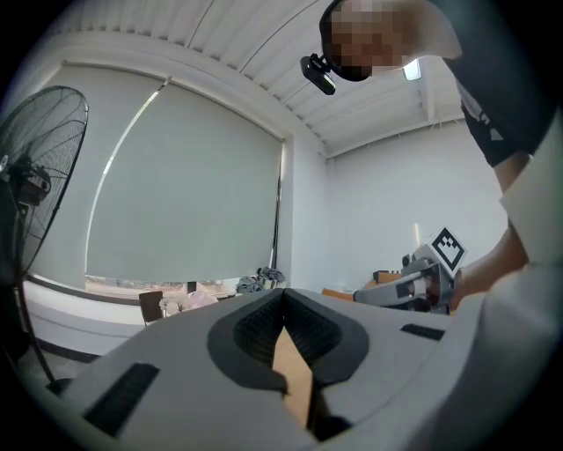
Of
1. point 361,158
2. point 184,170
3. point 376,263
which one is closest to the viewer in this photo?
point 184,170

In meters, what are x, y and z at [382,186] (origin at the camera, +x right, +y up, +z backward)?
(1.440, 0.543, -1.589)

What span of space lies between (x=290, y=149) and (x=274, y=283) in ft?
5.62

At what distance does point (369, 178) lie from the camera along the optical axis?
1.75 metres

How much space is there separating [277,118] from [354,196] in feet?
5.20

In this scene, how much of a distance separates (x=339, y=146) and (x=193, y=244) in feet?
8.57

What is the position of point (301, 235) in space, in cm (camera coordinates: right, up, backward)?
(24.5, -13.5, -158.3)

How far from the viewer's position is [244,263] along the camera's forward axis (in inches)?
51.16

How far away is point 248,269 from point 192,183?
3.237 ft

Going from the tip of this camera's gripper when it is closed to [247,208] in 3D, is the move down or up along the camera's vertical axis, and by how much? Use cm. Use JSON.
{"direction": "up", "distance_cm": 22.5}

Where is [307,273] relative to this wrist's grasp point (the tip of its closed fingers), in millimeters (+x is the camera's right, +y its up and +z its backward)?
(320, -555, -1466)

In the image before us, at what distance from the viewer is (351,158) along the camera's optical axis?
199.0cm

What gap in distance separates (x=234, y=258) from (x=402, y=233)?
1990mm

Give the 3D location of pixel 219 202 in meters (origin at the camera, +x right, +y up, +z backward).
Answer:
(-0.572, 0.208, -1.168)

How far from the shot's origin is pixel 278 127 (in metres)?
1.61

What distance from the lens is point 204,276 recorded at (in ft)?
3.33

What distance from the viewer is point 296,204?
61.95 inches

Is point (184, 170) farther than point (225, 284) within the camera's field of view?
No

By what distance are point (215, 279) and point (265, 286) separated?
45.8cm

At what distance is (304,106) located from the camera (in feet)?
4.91

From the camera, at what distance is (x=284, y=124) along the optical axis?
1.56 meters

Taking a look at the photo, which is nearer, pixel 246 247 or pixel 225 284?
pixel 225 284

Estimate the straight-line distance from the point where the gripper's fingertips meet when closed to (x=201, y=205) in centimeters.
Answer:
118.7

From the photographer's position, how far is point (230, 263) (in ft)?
3.94

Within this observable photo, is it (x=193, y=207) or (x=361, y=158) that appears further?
(x=361, y=158)

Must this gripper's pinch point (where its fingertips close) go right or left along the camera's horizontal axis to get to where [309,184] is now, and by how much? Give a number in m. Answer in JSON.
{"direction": "right", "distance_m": 0.393}

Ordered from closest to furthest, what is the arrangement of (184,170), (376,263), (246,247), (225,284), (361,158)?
(184,170)
(225,284)
(246,247)
(376,263)
(361,158)
